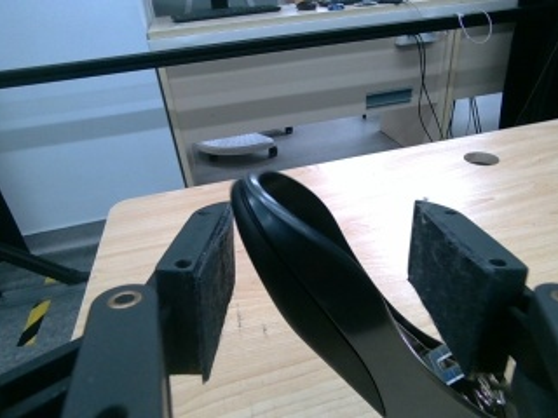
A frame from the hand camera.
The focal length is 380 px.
Prompt: camera to the spot at pixel column 32, row 209 distance pls
Response: Approximately 144 centimetres.

Prompt: Estimate depth: the spot at pixel column 194, row 65.
Response: Approximately 140 centimetres.

Prompt: If I'm looking through this camera, how far away is the spot at pixel column 117, row 126?
Response: Approximately 137 centimetres.

Prompt: How far is the spot at pixel column 290, row 80 from me, looking through this camera?
Response: Approximately 154 centimetres.

Prompt: How much distance separates the camera from the spot at pixel column 2, row 246?
Response: Approximately 121 centimetres.

Prompt: What's the depth to the spot at pixel column 330, row 321?
Response: Approximately 9 centimetres.

